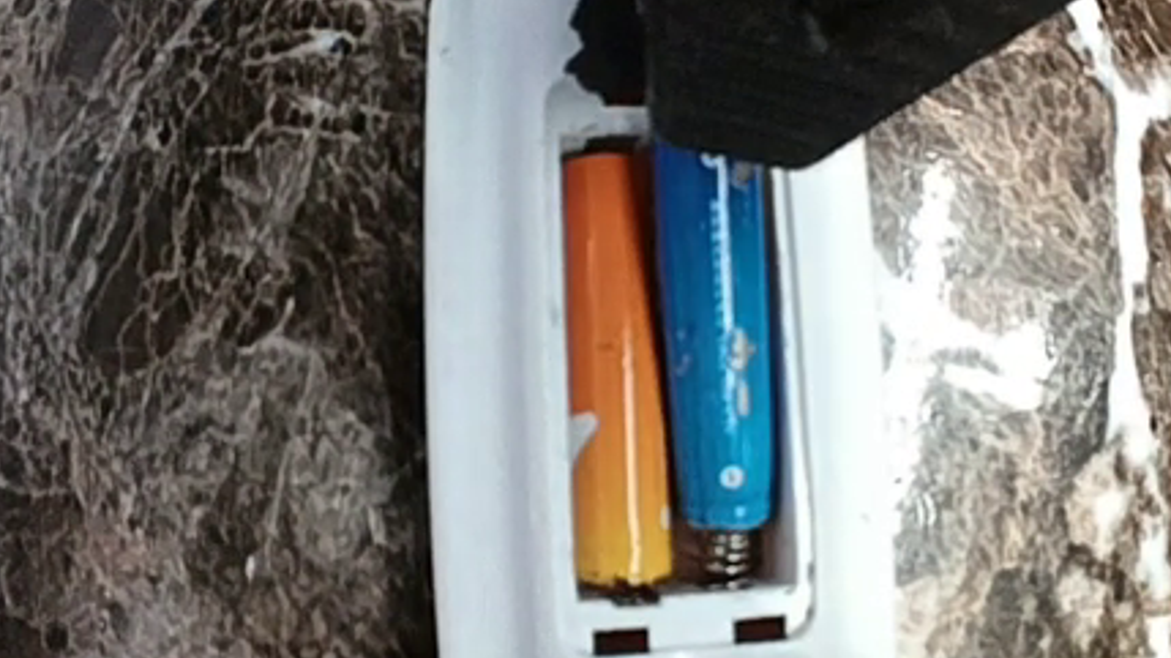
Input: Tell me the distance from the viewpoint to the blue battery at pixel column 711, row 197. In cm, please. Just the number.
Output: 9.1
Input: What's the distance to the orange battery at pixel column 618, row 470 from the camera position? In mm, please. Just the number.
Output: 87
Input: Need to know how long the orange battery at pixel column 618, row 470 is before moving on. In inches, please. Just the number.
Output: 1.7
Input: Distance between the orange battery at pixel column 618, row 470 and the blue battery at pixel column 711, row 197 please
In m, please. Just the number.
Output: 0.028
